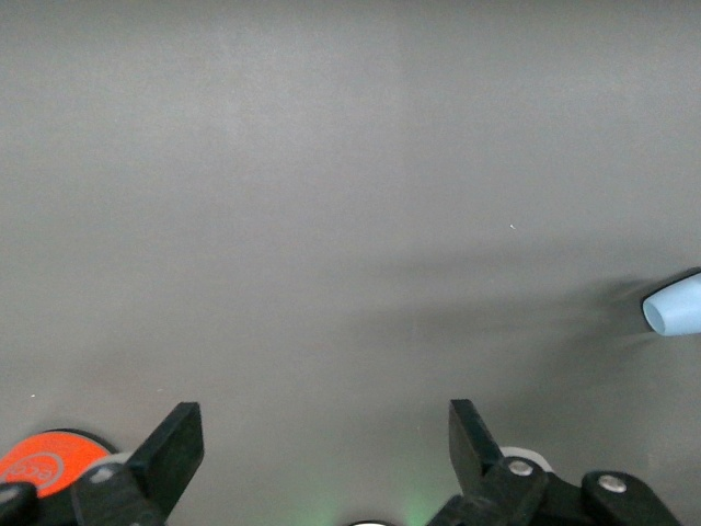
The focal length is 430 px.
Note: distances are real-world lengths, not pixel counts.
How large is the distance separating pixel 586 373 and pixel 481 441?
0.590m

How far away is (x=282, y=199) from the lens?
1.801ft

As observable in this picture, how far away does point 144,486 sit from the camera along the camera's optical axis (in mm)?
113

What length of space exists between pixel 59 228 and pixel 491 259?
575mm

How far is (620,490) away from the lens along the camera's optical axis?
9.4cm

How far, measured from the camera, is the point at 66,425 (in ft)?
2.054

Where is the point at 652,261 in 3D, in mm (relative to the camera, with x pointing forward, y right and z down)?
(577, 409, -9)

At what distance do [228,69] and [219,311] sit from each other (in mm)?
311

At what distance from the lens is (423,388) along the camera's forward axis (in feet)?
2.027

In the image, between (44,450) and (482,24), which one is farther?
(44,450)

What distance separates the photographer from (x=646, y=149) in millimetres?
541

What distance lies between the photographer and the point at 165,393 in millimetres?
615

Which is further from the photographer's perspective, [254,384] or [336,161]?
[254,384]

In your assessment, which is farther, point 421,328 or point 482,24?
point 421,328

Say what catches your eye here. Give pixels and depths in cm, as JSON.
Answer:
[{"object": "cup", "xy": [674, 308], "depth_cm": 53.9}]

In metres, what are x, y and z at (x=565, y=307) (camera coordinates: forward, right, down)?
(0.591, 0.297, 0.055)

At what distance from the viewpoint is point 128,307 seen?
0.582 metres

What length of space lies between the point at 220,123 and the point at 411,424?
496mm
